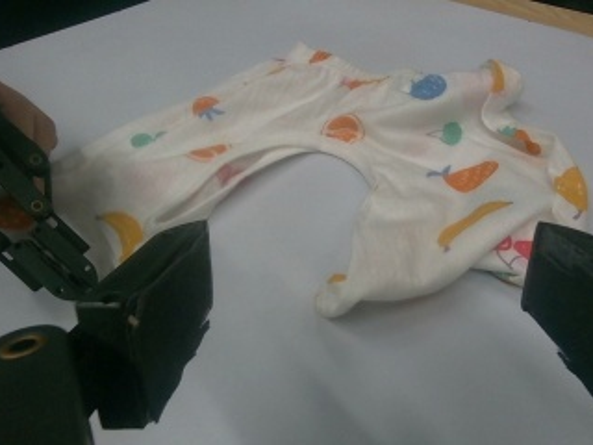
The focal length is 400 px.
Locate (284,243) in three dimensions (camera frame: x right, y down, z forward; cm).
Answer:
(-0.6, 1.2, 22.5)

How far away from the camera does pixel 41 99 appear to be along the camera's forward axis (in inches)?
14.88

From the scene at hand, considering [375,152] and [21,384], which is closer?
[21,384]

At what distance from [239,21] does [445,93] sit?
11.03 inches

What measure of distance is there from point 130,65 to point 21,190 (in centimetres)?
25.0

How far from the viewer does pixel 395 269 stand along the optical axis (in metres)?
0.176

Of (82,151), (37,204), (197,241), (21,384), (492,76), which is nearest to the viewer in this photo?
(21,384)

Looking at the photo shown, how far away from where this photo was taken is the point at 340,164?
262 mm

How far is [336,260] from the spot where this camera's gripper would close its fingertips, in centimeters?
10.1

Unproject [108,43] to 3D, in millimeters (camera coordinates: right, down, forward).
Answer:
(-200, -192, 446)

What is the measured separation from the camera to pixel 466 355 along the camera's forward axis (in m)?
0.168

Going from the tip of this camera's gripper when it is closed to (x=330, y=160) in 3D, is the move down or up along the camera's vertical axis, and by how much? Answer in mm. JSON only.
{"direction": "up", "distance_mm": 47}

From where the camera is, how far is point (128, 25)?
475 millimetres

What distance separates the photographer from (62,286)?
20.0 cm

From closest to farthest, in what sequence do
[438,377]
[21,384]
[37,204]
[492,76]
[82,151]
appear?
[21,384] → [438,377] → [37,204] → [492,76] → [82,151]

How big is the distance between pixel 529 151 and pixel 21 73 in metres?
0.467

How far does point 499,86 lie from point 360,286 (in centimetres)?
17.5

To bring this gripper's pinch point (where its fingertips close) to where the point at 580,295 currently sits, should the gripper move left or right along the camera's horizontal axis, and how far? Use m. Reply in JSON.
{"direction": "right", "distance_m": 0.036}

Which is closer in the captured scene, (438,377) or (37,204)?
(438,377)

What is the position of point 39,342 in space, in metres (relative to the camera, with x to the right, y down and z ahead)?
(-0.039, 0.018, 0.064)

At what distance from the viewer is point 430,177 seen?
0.229 meters

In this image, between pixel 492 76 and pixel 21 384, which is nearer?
pixel 21 384

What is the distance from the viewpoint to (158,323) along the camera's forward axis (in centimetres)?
7.0

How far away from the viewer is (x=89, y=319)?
0.064 meters

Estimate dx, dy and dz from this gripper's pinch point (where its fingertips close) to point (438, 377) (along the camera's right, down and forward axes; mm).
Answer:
(42, 59, 53)

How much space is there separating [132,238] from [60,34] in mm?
372

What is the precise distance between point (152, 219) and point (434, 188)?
167 millimetres
